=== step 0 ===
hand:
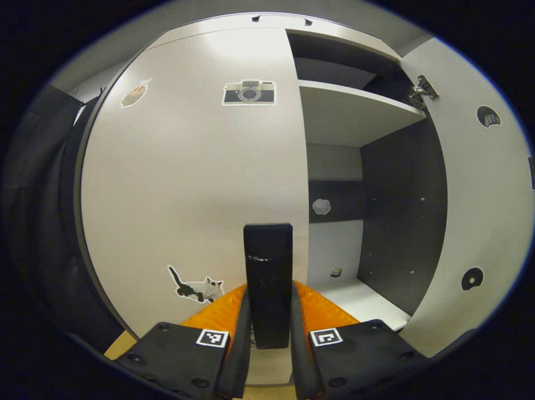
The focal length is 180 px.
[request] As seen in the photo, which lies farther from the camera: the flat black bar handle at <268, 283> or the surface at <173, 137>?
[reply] The surface at <173, 137> is the farther one.
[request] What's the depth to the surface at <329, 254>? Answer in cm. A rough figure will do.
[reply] Its depth is about 43cm.
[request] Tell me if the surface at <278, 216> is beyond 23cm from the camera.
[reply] No
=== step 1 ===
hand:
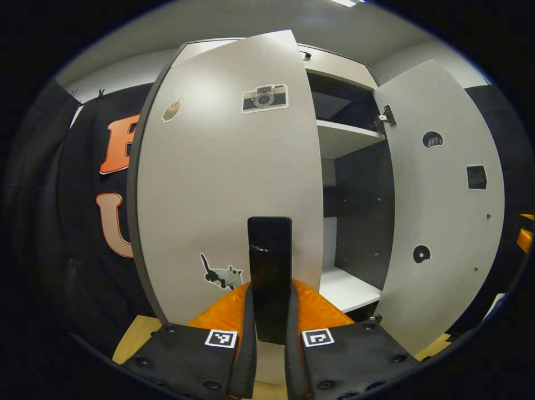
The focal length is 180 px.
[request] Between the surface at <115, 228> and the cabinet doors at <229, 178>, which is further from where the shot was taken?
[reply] The surface at <115, 228> lies farther out.
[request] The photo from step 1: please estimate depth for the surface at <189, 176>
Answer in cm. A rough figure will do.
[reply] Around 22cm.
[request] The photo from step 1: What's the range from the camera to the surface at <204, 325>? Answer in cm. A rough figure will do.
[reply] The surface at <204, 325> sits about 7cm away.
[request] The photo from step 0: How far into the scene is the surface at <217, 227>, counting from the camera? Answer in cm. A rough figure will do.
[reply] About 14cm from the camera.
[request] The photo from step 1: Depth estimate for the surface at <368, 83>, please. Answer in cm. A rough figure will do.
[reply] Looks like 29cm.
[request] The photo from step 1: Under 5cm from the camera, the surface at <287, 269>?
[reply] No
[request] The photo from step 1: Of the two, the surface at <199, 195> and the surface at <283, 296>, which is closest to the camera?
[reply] Closer: the surface at <283, 296>
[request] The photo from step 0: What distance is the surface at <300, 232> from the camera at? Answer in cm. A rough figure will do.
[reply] Its depth is about 15cm.
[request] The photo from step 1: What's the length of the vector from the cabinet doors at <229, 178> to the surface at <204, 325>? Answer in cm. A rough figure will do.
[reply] About 19cm, straight-line.
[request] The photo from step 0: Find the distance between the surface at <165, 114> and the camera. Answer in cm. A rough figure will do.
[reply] It's about 14cm away.
